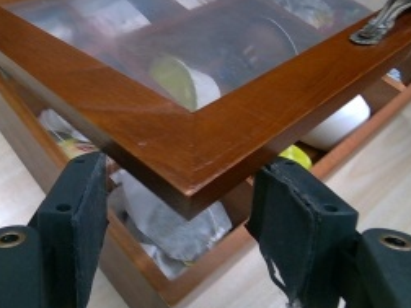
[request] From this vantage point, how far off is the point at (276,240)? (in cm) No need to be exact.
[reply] 9 cm
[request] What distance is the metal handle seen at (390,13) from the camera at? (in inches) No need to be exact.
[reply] 7 in
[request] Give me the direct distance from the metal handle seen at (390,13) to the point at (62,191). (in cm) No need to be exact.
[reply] 16 cm
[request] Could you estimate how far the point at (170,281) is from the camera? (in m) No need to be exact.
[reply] 0.12 m
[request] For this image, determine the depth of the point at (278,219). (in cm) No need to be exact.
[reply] 9 cm
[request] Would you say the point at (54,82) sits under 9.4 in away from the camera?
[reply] Yes
